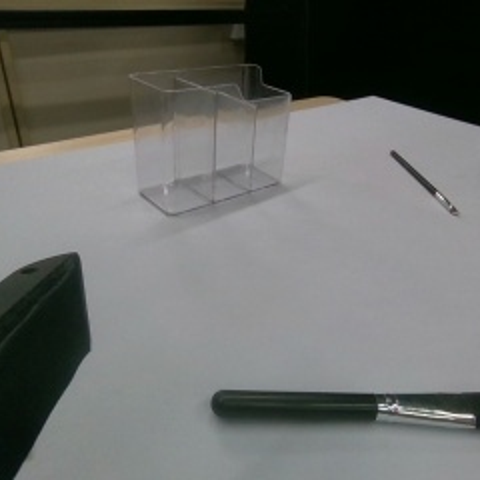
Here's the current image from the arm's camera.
The real width of the organizer is roughly 12.9 cm.
The organizer lies at roughly 32.8 cm from the camera.
